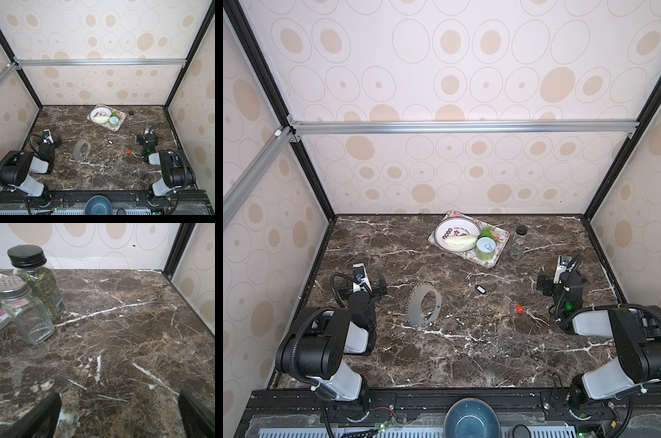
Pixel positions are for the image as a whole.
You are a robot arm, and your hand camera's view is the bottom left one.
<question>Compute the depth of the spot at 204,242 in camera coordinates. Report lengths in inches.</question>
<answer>11.8 inches</answer>
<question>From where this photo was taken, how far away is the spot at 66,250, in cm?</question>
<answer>37.2 centimetres</answer>
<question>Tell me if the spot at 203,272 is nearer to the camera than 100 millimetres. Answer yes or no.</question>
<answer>no</answer>
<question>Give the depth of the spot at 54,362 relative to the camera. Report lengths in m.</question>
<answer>0.190 metres</answer>
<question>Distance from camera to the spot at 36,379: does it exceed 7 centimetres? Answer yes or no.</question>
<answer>yes</answer>
